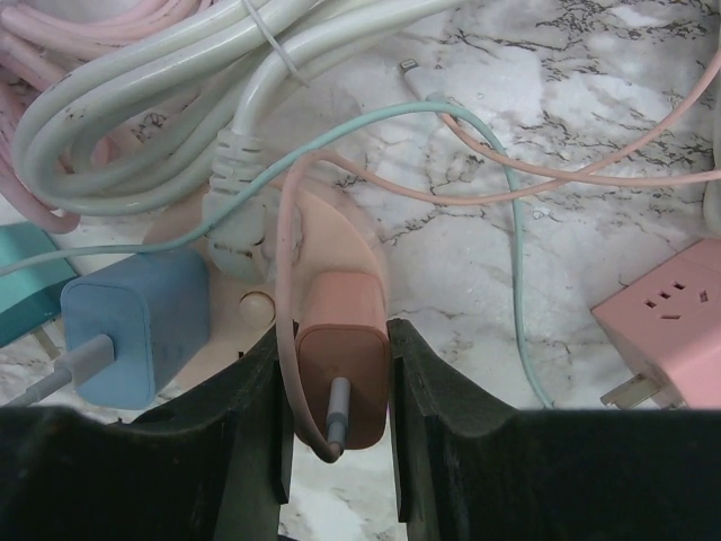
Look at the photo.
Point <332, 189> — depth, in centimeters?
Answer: 18.7 cm.
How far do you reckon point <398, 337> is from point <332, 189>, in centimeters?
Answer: 8.5 cm.
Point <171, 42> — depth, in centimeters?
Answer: 11.7 cm.
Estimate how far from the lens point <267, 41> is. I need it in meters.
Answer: 0.119 m.
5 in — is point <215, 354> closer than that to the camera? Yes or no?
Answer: No.
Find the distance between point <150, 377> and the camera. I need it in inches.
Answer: 5.3 in.
